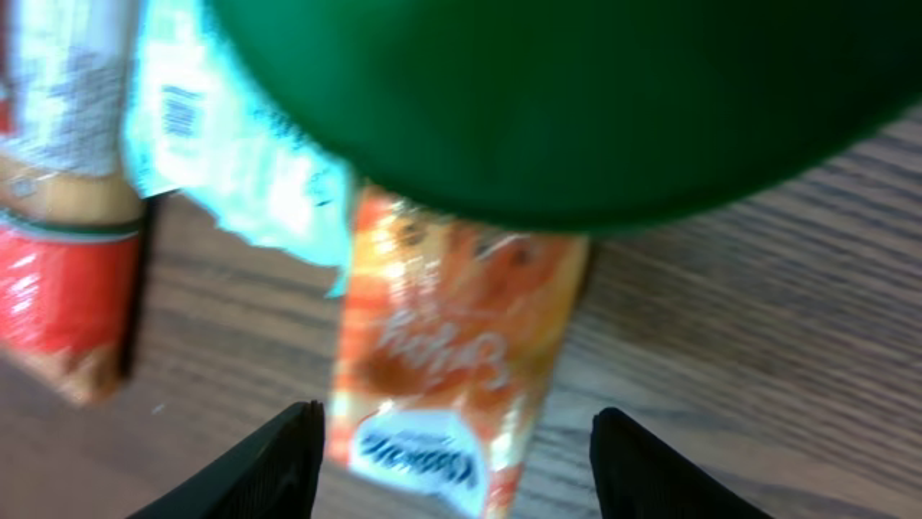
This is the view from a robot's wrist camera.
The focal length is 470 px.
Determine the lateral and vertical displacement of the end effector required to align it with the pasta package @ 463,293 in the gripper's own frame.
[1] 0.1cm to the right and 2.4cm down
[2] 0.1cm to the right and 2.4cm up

2

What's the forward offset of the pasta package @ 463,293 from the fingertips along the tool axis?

1.3cm

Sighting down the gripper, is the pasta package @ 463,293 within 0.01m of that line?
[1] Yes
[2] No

2

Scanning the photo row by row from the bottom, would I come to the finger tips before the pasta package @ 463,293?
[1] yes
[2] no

1

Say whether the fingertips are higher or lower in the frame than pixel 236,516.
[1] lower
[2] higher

2

